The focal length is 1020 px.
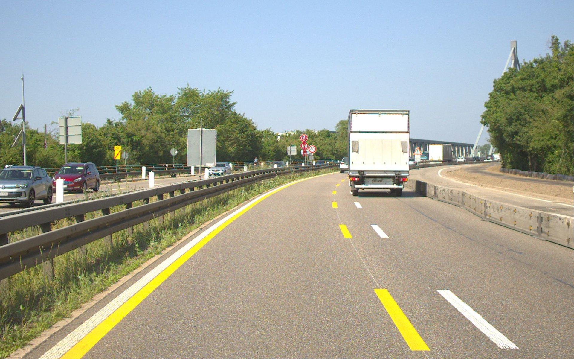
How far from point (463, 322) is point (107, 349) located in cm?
345

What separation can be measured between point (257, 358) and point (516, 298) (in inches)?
173

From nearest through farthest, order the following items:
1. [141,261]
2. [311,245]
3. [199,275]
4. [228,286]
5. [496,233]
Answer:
1. [228,286]
2. [199,275]
3. [141,261]
4. [311,245]
5. [496,233]

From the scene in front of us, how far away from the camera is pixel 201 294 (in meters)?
11.3

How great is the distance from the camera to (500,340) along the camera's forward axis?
8.67 m

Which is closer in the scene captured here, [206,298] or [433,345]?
[433,345]

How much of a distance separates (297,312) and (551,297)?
3.07 meters

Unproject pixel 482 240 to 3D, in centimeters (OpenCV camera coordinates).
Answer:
(367, 120, 1908)

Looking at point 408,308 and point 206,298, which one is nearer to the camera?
point 408,308

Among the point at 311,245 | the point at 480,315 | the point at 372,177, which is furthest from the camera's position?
the point at 372,177

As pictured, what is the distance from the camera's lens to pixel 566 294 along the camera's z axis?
1164cm

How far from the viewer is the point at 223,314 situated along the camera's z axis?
10062 millimetres

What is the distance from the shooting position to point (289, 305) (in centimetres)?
1070

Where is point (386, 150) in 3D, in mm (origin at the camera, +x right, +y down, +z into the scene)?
(3829, -946, 38713)

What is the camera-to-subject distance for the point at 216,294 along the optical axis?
1142 cm

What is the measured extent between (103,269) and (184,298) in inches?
105

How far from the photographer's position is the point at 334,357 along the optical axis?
7.91m

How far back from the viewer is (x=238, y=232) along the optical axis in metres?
20.5

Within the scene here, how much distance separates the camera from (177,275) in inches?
518

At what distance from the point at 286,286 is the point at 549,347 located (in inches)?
175

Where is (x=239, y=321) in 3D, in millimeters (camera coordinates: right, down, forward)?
(-430, 1347, 9564)

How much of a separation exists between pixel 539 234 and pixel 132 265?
9.55 m

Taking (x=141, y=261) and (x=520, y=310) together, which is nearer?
(x=520, y=310)
